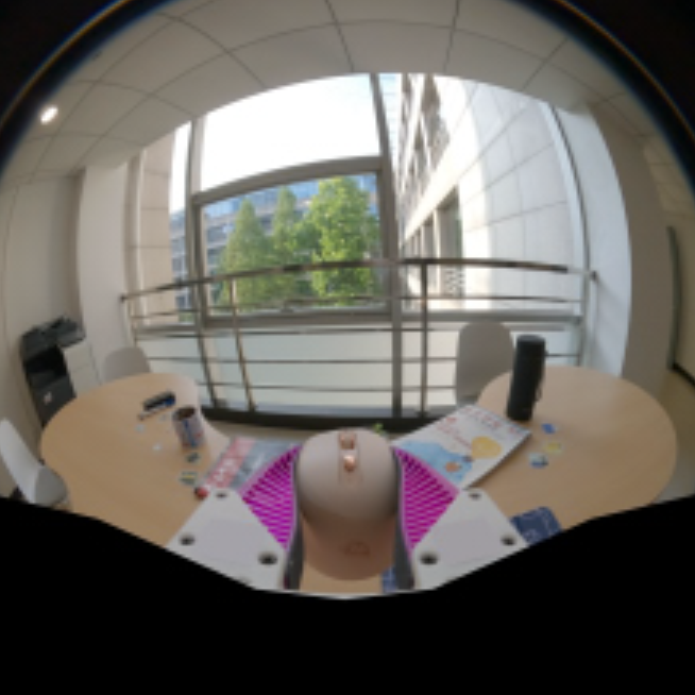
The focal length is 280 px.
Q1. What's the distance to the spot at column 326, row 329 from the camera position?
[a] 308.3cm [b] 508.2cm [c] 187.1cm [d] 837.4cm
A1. c

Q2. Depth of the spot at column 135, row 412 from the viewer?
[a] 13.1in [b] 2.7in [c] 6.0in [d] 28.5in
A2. d

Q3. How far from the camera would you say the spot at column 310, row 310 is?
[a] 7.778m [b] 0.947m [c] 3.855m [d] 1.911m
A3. d

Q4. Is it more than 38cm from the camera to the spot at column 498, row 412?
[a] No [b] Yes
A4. b

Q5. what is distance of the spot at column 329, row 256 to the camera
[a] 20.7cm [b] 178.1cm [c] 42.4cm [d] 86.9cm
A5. b

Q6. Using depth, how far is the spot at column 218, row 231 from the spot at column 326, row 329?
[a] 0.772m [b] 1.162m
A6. b

